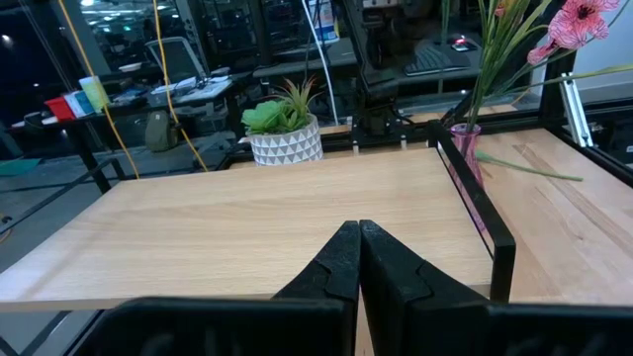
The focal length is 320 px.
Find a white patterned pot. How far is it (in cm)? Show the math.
Position in the image: (293, 147)
Endpoints: (252, 147), (319, 136)
Span in pixels = sqrt((319 - 252)^2 + (147 - 136)^2) = 68 px
Real span: about 12.4 cm
Depth = focal length * real span / span in pixels = 320 * 12.4 / 68 = 58.4 cm
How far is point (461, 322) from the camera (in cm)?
3.9
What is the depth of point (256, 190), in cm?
34.2
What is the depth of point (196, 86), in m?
2.16
